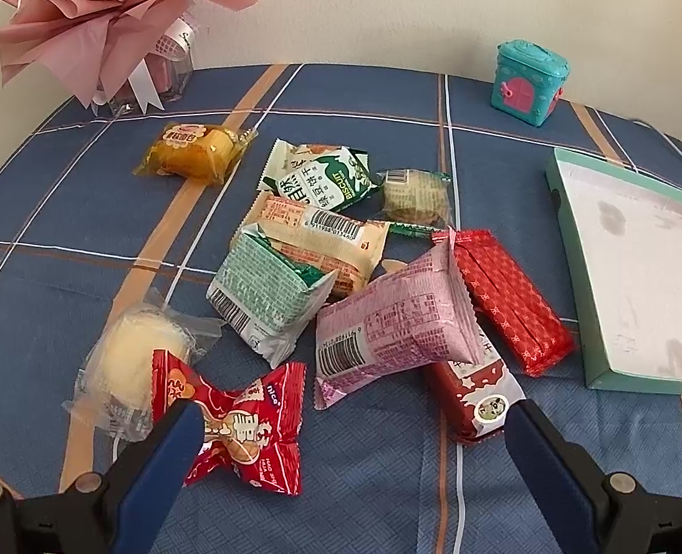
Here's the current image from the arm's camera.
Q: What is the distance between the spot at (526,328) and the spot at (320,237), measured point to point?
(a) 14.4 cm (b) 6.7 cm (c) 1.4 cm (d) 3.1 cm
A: (a)
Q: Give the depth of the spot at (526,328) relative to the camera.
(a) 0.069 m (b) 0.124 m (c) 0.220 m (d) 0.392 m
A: (c)
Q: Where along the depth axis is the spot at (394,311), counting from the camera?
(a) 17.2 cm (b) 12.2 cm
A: (a)
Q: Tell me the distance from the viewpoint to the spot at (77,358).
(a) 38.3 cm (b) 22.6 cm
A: (b)
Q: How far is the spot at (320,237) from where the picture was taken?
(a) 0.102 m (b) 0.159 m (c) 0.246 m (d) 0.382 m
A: (c)
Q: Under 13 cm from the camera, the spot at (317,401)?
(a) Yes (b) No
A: (b)
